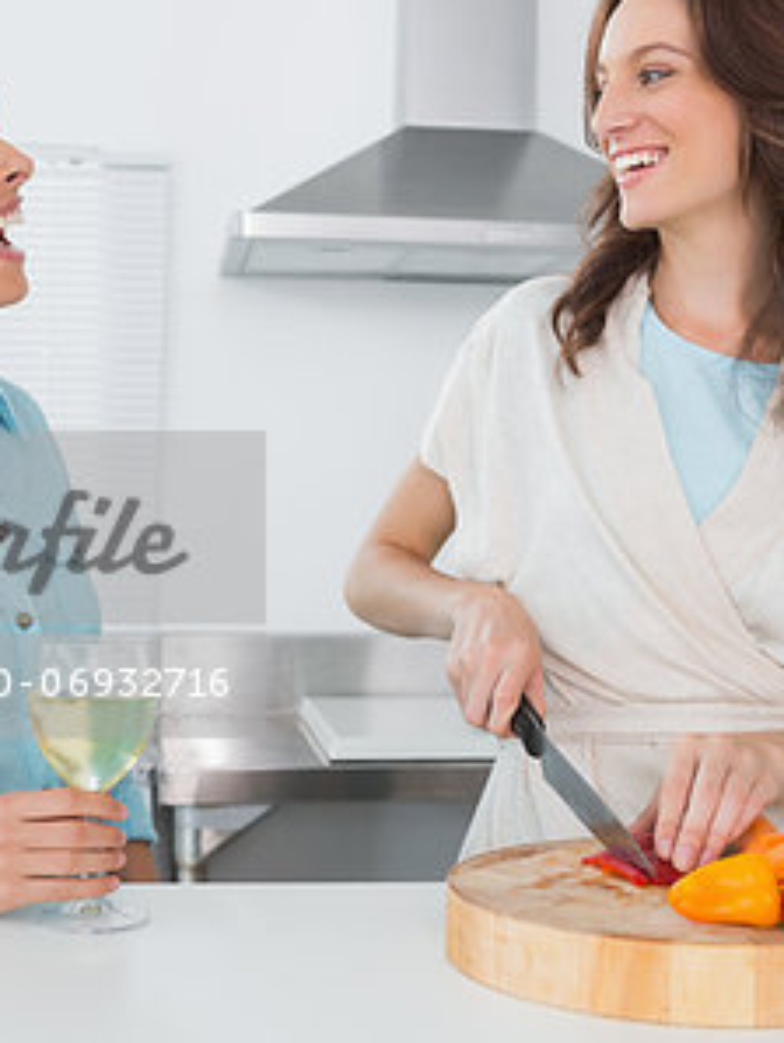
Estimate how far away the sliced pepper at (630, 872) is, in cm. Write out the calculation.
Endpoints: (583, 862), (677, 879)
Physical size ≈ 6.8 cm
Size in the image = sqrt((677 - 583)^2 + (879 - 862)^2) = 96 px
Focal length ≈ 1650 px
Depth = focal length * physical size / size in the image = 1650 * 6.8 / 96 = 116.9 cm
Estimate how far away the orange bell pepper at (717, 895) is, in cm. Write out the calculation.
Endpoints: (667, 893), (782, 899)
Physical size ≈ 7.3 cm
Size in the image = sqrt((782 - 667)^2 + (899 - 893)^2) = 115 px
Depth = focal length * physical size / size in the image = 1650 * 7.3 / 115 = 104.7 cm
